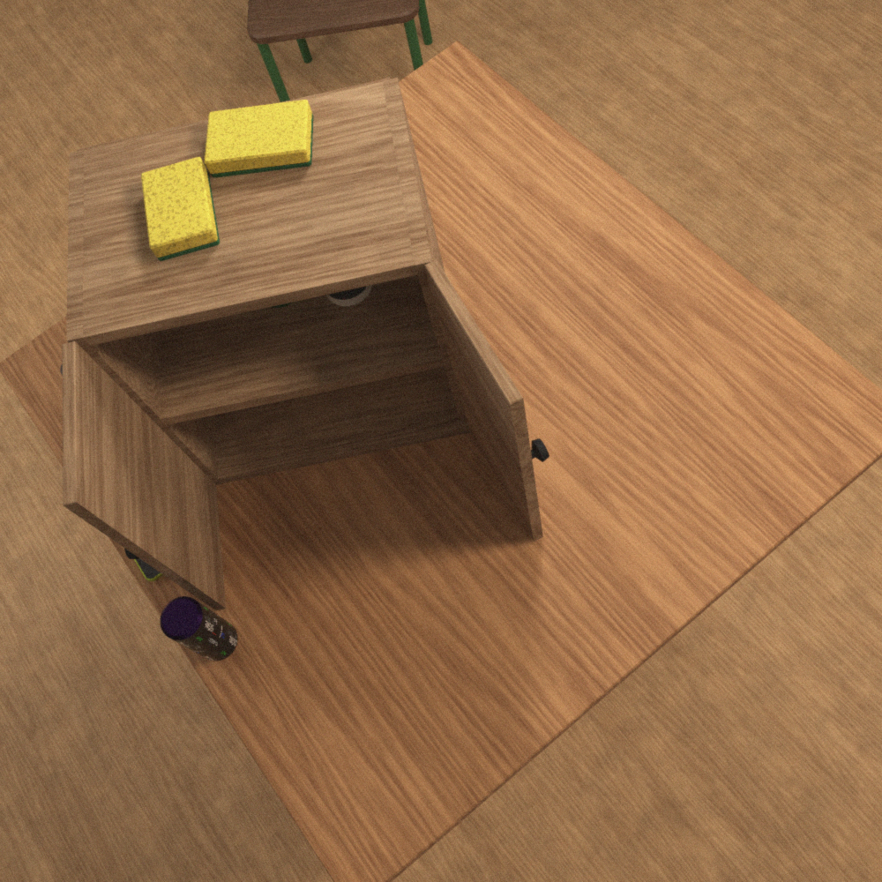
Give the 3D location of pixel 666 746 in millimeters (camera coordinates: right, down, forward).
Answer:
(474, 643, 1997)

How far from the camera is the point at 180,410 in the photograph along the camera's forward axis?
1.155 meters

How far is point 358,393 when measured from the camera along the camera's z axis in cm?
135.5

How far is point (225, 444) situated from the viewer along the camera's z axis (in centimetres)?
135.3

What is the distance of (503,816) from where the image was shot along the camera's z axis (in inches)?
78.21

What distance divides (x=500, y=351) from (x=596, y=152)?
1.496 m

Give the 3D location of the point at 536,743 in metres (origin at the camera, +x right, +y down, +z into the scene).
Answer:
(0.115, 0.365, 1.143)

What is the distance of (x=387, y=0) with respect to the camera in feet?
7.767

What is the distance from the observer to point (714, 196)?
2540 mm

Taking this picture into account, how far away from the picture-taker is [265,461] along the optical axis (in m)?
1.332

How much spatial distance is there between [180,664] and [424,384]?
3.985 feet

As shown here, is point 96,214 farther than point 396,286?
No

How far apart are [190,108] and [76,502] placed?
236.1 cm

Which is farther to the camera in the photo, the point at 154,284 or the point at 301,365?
the point at 301,365

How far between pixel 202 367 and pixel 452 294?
1.297ft

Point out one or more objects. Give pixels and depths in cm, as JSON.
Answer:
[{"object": "can", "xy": [198, 628], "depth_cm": 112.8}]

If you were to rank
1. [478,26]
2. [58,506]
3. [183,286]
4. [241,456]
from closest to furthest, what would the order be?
1. [183,286]
2. [241,456]
3. [58,506]
4. [478,26]

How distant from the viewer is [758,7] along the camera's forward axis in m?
2.788
